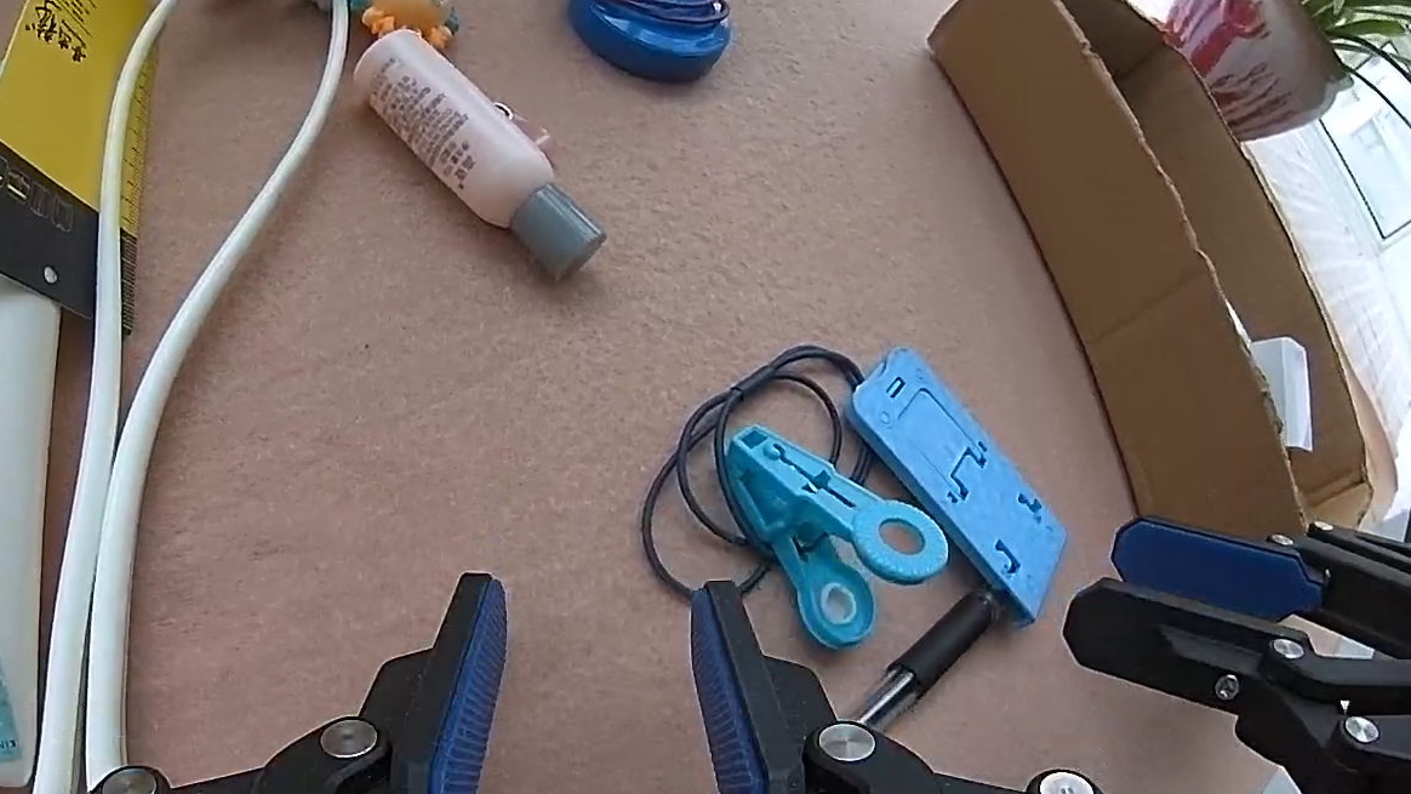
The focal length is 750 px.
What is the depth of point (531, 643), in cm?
13.6
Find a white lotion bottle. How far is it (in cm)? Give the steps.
Position in the image: (416, 90)
Endpoints: (447, 184), (512, 119)
Apparent span = √((512 - 447)² + (184 - 119)²) = 92 px
Actual span ≈ 2.0 cm
Distance from the camera = focal length × actual span / apparent span = 750 × 2.0 / 92 = 16.3 cm
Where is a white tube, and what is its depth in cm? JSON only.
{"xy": [107, 675], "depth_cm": 9.8}
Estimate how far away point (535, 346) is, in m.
0.159
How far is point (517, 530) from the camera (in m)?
0.143
